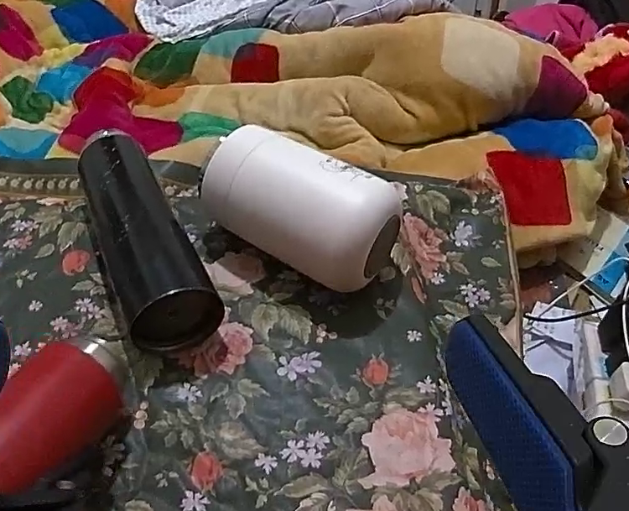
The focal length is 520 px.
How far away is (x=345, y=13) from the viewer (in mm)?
795

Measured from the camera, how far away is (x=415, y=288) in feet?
1.271

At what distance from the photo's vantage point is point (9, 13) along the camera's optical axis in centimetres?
80.2

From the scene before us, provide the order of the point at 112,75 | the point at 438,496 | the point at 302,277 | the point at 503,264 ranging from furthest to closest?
the point at 112,75, the point at 503,264, the point at 302,277, the point at 438,496

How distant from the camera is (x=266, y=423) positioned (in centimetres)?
30.2

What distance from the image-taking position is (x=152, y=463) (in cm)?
27.4

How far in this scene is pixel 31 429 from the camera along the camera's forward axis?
0.696ft

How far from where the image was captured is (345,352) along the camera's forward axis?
341 mm

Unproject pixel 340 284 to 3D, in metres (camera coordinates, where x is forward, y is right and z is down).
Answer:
(0.348, 0.018, 0.020)

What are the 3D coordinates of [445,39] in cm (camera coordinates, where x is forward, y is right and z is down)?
(67.7, 19.6, -29.6)

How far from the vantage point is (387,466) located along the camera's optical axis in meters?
0.286

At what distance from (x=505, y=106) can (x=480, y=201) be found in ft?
0.863

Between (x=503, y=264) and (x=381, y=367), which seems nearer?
(x=381, y=367)

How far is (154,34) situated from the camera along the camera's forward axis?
36.34 inches

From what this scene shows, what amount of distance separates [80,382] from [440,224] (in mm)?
355

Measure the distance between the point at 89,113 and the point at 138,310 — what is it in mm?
466

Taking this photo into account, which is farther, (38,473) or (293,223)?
(293,223)

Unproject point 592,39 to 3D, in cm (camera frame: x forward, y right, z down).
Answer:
(98.9, 65.8, -45.0)

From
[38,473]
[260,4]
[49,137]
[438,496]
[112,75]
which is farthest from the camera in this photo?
[260,4]

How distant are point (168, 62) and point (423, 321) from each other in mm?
659

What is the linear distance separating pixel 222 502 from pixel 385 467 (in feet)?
0.307

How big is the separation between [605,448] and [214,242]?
13.95 inches

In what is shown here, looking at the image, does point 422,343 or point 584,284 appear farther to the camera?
point 584,284
